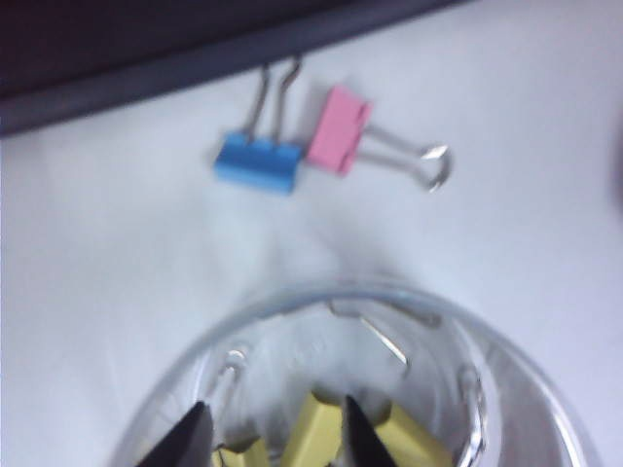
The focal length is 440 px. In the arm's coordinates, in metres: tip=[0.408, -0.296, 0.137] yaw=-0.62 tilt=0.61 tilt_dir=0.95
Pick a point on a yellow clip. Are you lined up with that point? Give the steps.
Yellow clip: at (317, 438)
Going straight down, the gripper lands at: (291, 366)
Offset right in the picture ≈ 0.009 m
Offset up in the picture ≈ -0.022 m
Picture right, in the arm's axes = (cos(yaw), sin(yaw)) = (cos(-0.62), sin(-0.62)) = (0.814, -0.581)
Picture up, in the arm's axes = (-sin(yaw), cos(yaw)) = (0.581, 0.814)
Move = offset right · picture right + offset up · picture up = 0.009 · (0.814, -0.581) + (-0.022) · (0.581, 0.814) = (-0.005, -0.023) m
New position = tip + move = (0.408, -0.296) + (-0.005, -0.023) = (0.403, -0.319) m
Length of the move = √((-0.005)² + (-0.023)²) = 0.024 m
Lined up (within 0.02 m)? 0.024 ≥ 0.02, so no
